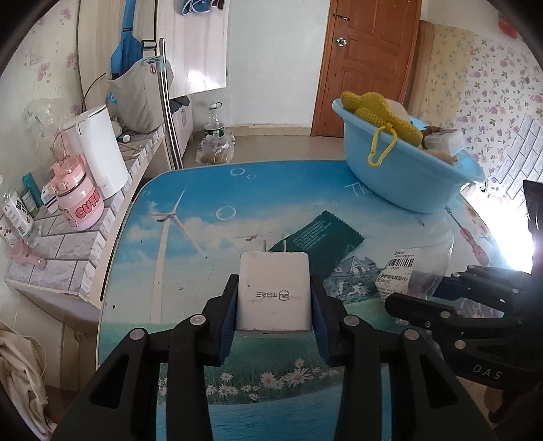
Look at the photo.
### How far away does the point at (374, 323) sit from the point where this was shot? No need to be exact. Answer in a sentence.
The camera sees the point at (374, 323) at a depth of 139 mm.

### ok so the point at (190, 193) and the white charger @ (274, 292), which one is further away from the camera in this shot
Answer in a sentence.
In this photo, of the point at (190, 193) and the white charger @ (274, 292), the more distant one is the point at (190, 193).

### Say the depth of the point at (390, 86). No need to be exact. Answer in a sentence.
The distance from the camera to the point at (390, 86) is 1343 mm.

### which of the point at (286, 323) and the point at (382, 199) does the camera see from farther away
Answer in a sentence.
Looking at the point at (286, 323) and the point at (382, 199), the one further back is the point at (382, 199).

